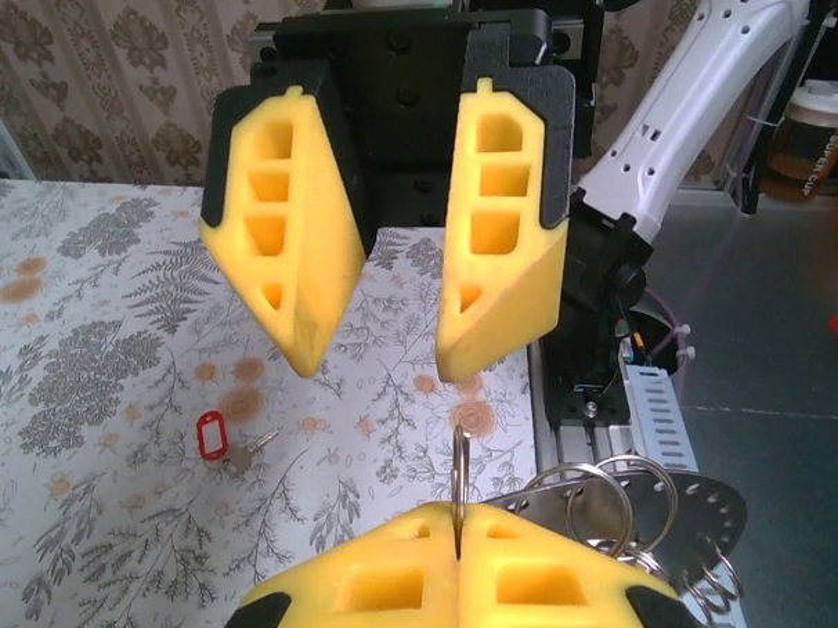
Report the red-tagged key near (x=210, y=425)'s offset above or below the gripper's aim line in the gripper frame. down by 19.7cm
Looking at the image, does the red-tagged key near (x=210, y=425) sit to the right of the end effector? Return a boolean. false
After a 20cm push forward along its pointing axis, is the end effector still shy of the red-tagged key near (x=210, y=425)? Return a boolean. true
